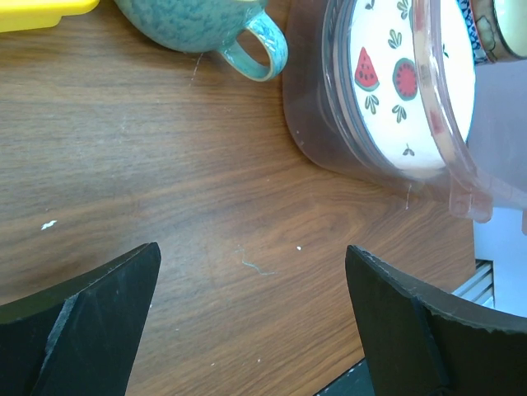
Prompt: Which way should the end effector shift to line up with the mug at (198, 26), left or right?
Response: Left

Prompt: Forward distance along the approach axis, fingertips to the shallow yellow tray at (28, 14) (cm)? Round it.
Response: ~8 cm

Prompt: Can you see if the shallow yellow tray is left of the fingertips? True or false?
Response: True

